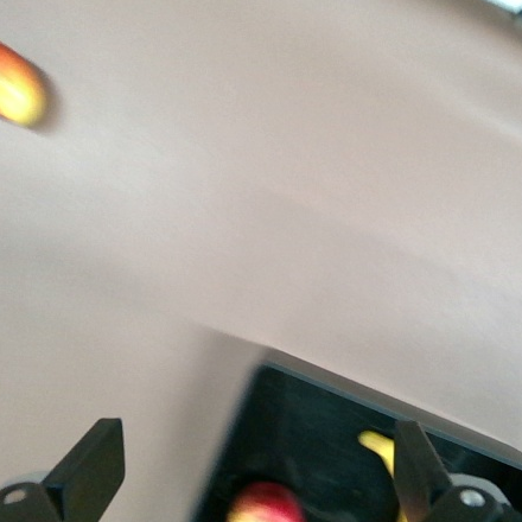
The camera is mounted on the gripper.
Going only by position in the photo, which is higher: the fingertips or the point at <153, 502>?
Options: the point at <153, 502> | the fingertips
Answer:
the fingertips
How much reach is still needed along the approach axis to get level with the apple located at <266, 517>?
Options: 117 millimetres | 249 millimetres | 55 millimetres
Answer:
249 millimetres
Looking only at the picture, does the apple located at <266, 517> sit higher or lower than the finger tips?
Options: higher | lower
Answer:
lower
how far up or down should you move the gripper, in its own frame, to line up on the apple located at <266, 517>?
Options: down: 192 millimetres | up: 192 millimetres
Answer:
down: 192 millimetres
